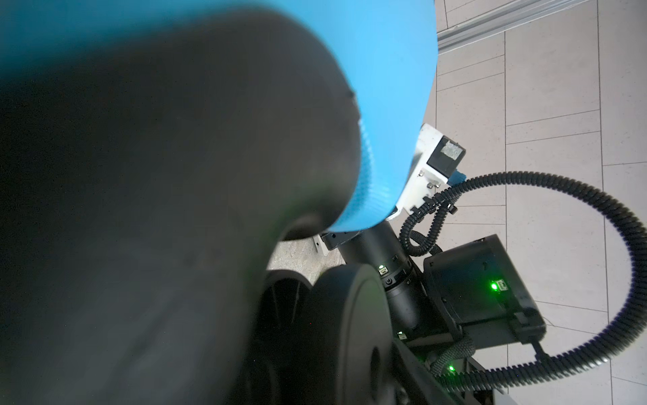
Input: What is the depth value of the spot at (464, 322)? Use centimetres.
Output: 19.1 centimetres
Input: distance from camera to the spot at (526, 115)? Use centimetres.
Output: 47.2 centimetres
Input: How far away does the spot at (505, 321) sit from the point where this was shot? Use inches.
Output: 7.0 inches
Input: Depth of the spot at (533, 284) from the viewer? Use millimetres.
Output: 454 millimetres
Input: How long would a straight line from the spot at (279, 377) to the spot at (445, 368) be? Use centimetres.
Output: 20.0 centimetres
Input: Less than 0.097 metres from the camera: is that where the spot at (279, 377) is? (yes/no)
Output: yes
